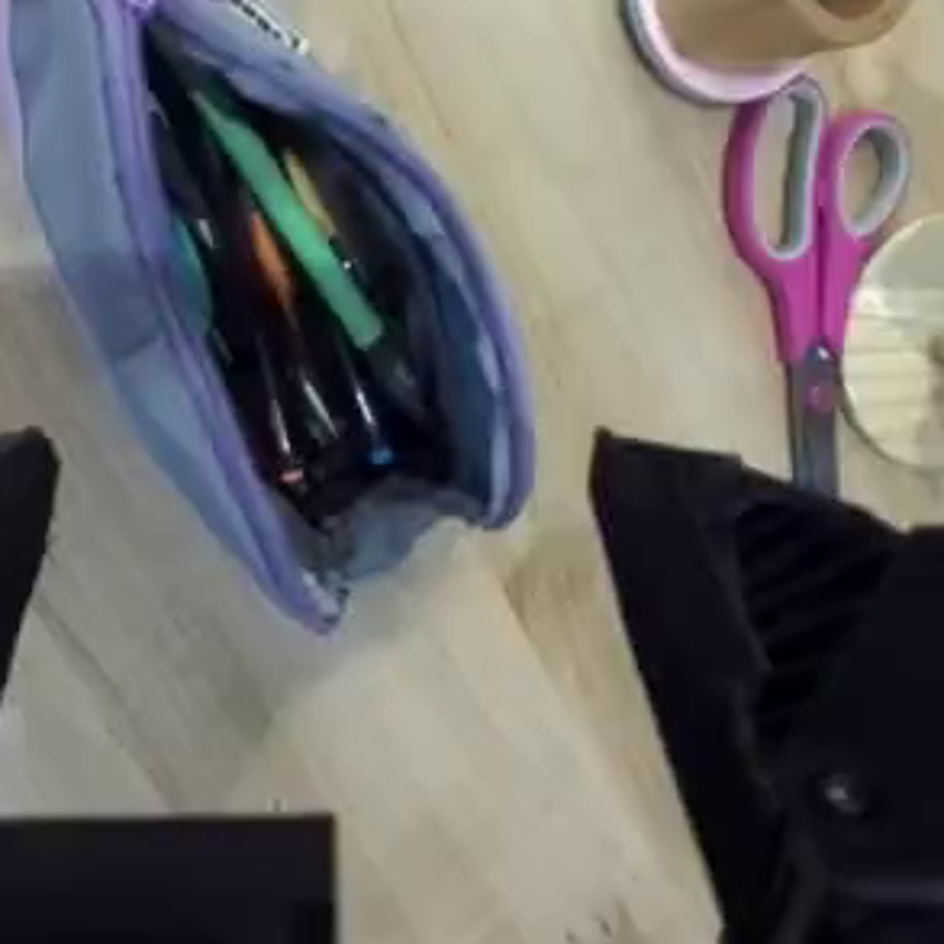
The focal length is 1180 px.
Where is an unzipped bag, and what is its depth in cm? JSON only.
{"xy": [236, 240], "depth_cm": 34.9}
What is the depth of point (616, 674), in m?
0.44
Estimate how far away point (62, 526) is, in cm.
37.4
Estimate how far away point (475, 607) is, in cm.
42.2
